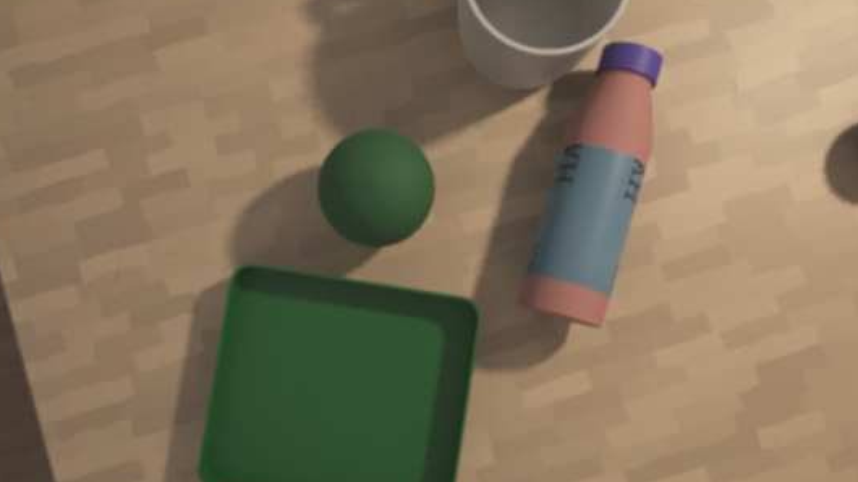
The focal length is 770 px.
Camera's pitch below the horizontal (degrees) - 84°
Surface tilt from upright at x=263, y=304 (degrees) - 90°
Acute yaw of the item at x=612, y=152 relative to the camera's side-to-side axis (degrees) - 74°
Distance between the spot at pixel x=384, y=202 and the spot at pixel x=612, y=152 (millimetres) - 110 mm
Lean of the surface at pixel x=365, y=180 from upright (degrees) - 81°
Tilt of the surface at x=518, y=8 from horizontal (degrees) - 0°
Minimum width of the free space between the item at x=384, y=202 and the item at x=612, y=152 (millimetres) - 53 mm
